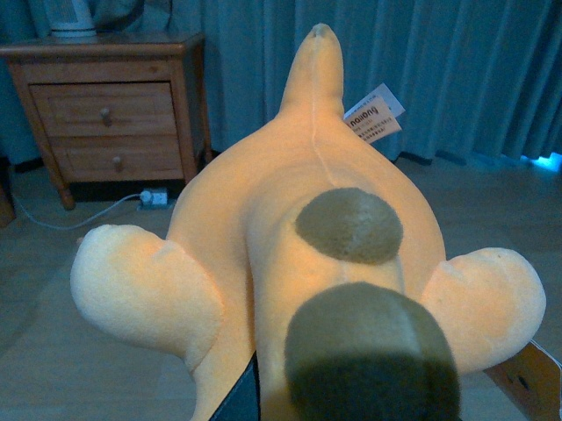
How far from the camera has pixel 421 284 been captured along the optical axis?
4.89 inches

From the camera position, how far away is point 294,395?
61mm

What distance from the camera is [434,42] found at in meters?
1.239

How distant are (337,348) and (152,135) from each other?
3.535ft

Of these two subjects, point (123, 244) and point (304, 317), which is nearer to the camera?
point (304, 317)

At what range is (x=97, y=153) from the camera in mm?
1044

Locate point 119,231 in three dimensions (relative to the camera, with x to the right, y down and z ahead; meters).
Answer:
(-0.061, 0.007, 0.132)

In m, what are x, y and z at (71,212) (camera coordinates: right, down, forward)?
(-0.667, -0.004, 1.105)

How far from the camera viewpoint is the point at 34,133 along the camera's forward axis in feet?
3.266

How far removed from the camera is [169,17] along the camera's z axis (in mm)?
1135

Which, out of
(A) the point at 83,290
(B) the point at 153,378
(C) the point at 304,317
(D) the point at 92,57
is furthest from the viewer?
(D) the point at 92,57

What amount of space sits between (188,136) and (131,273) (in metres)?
0.979

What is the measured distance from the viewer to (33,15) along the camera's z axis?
1.091 m

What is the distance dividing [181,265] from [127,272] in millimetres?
18

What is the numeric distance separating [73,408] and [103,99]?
2.508 feet

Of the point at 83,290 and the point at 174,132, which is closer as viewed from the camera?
the point at 83,290

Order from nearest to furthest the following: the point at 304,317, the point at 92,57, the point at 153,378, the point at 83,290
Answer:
the point at 304,317 → the point at 83,290 → the point at 153,378 → the point at 92,57

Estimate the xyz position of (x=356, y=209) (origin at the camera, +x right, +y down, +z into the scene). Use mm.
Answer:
(15, -1, 70)

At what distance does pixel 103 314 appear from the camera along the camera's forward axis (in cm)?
11.8

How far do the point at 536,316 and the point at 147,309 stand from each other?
0.135 metres

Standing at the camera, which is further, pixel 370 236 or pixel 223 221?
pixel 223 221

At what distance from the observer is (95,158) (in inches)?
41.31

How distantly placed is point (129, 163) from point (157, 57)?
32.9 cm
